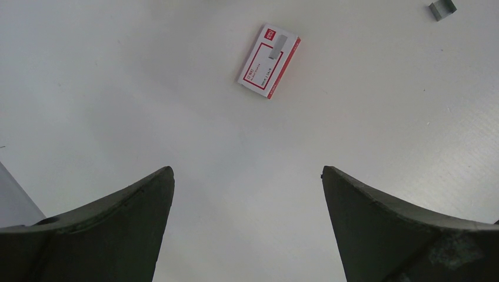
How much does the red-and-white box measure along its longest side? Approximately 0.068 m.
